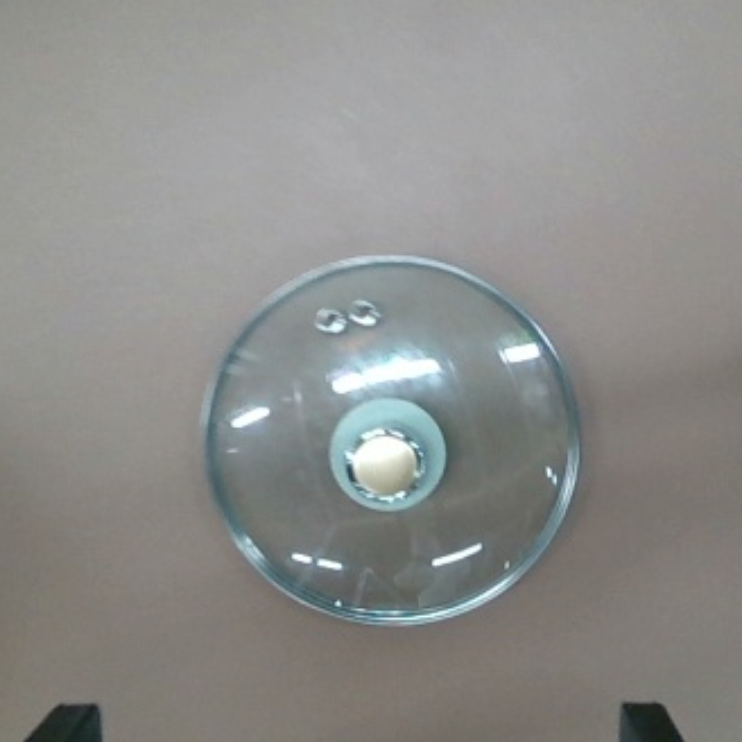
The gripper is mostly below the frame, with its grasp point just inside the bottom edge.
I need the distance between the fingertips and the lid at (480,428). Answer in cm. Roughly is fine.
40 cm
